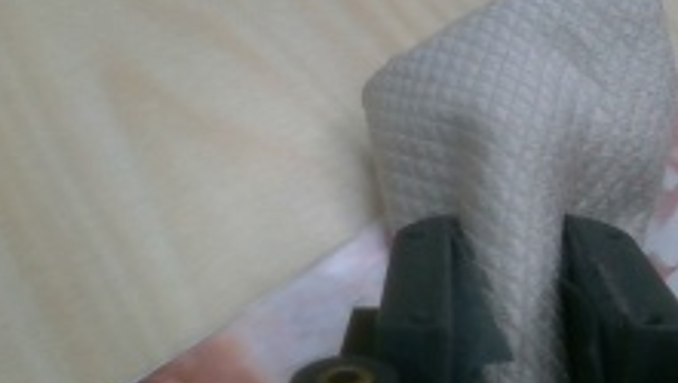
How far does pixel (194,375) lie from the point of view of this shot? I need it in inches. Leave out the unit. 4.2
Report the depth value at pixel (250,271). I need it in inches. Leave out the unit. 4.8
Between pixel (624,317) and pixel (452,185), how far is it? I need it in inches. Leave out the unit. 1.3
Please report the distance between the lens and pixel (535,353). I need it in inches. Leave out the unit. 3.2
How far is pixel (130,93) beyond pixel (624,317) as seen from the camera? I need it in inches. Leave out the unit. 2.8
